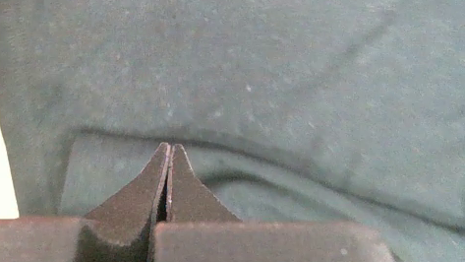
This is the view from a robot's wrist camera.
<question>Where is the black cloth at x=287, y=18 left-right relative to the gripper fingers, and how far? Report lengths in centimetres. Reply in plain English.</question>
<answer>The off-center distance of the black cloth at x=287, y=18 from the gripper centerline is 6.4 cm right.</answer>
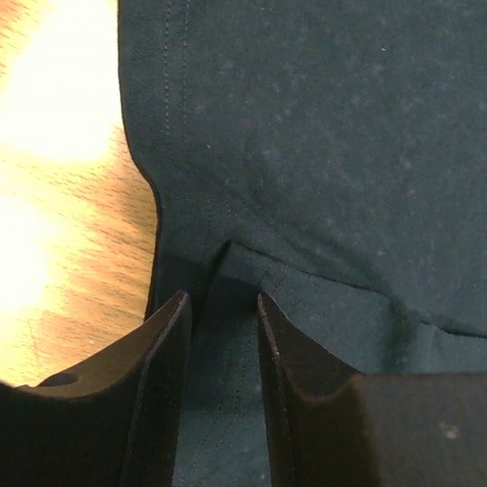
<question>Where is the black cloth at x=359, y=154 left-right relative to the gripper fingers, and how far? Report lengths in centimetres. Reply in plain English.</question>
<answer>The off-center distance of the black cloth at x=359, y=154 from the gripper centerline is 5.2 cm right.</answer>
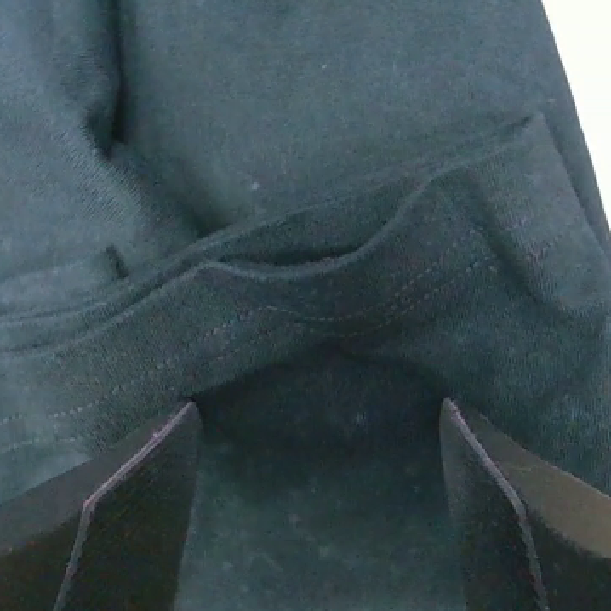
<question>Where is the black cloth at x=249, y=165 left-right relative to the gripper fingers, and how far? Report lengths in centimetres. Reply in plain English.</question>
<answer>The off-center distance of the black cloth at x=249, y=165 from the gripper centerline is 1.3 cm left.</answer>
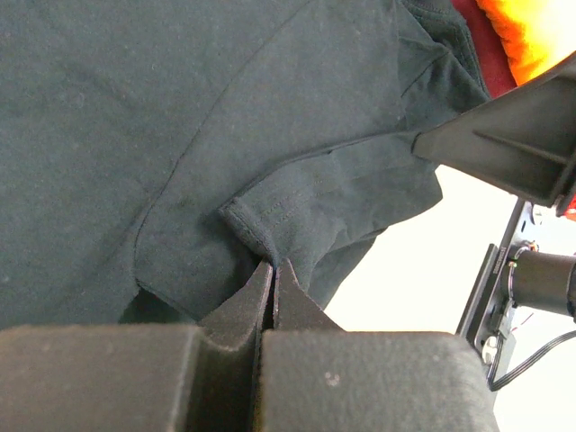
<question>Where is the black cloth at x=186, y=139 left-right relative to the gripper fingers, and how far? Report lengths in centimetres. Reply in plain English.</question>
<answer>The off-center distance of the black cloth at x=186, y=139 from the gripper centerline is 4.0 cm left.</answer>
